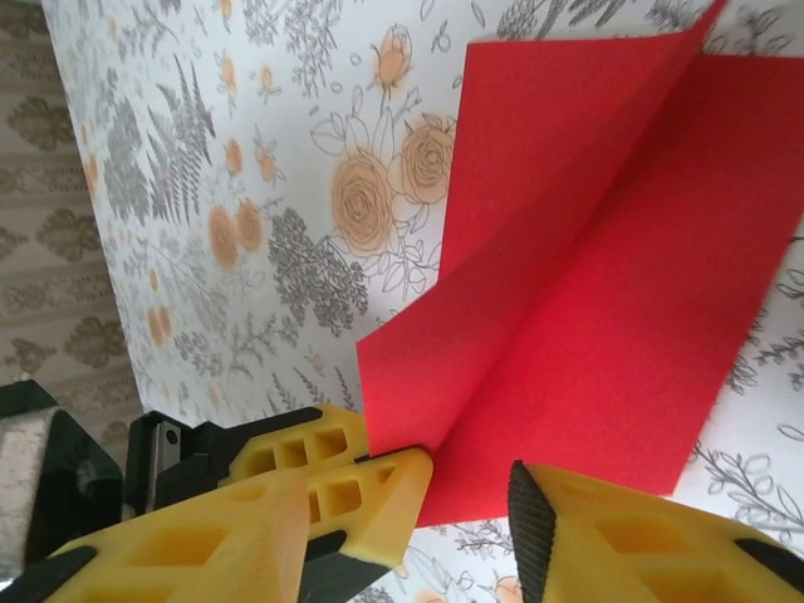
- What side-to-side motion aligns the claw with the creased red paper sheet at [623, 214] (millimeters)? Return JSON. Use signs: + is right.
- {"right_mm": 53}
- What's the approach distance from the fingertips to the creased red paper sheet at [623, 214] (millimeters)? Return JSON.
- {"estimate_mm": 49}
